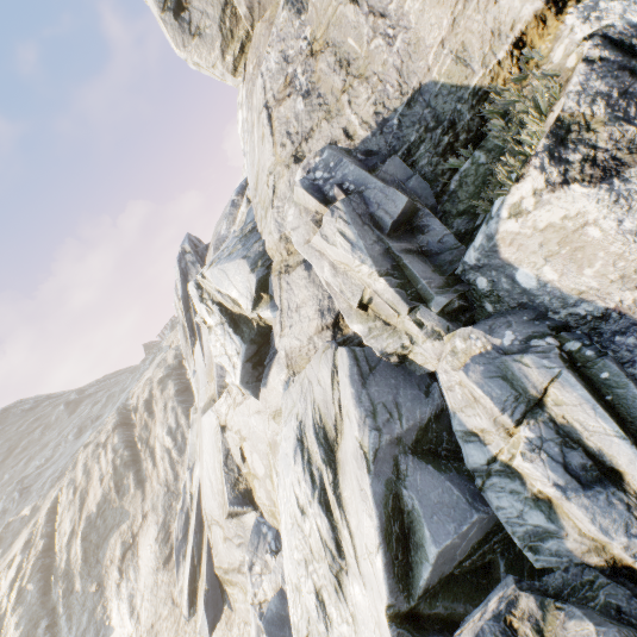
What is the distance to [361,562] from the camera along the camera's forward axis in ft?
19.9

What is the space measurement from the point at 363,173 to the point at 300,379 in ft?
17.3

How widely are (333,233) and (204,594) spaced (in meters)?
16.3

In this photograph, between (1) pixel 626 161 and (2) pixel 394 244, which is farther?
(2) pixel 394 244

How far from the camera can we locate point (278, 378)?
1121 cm

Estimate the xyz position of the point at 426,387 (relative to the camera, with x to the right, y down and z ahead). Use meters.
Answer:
(1.86, 1.17, 6.77)

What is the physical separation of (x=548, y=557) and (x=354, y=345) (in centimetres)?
454

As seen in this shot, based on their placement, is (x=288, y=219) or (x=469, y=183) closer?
(x=469, y=183)

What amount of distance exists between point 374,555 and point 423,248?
4.59 meters

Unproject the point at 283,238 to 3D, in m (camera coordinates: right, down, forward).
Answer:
(-0.95, -2.17, 10.09)

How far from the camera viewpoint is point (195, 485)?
19661mm

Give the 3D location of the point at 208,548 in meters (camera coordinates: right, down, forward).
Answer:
(-4.75, 9.81, 16.74)

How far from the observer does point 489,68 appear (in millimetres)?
5428

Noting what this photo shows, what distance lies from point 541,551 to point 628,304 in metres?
3.13

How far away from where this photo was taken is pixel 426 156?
657 cm

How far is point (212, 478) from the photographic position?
1565 cm

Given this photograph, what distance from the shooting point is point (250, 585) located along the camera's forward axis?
37.9 feet

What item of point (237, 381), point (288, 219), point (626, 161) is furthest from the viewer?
point (237, 381)

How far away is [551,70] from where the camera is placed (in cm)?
466

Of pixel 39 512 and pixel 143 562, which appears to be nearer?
pixel 143 562

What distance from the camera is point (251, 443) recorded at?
500 inches

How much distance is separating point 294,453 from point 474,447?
13.3ft

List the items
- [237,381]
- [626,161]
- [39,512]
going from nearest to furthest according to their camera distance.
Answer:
[626,161] → [237,381] → [39,512]
